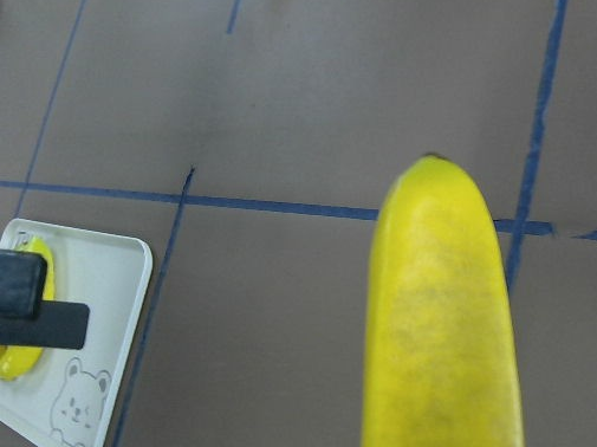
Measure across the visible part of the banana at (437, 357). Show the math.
Physical size ≈ 3.4 cm
Opposite edges: (365, 357), (514, 357)
Size in the image = 514 − 365 = 149 px
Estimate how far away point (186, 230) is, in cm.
61.2
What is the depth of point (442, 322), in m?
0.122
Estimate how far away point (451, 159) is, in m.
0.446
